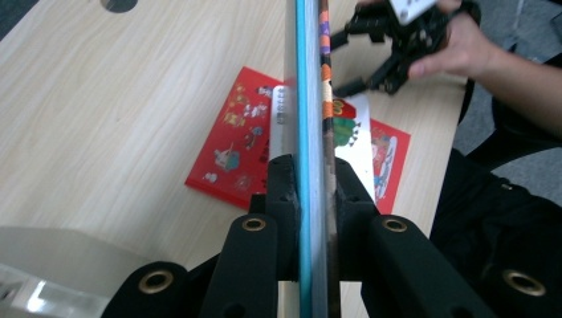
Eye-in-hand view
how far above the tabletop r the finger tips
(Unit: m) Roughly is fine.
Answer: 0.24m.
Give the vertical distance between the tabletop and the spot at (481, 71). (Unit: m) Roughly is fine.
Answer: 0.08m.
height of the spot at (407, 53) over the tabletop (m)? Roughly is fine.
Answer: 0.10m.
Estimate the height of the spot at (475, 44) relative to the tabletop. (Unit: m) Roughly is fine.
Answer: 0.10m.
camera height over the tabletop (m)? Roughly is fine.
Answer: 0.35m.
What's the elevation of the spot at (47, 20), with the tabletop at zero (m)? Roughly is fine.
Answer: 0.00m.
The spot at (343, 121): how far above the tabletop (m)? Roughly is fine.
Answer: 0.02m.
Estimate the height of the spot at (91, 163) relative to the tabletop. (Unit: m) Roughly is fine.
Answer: 0.00m.
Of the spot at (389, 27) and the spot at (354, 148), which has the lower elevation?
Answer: The spot at (354, 148).
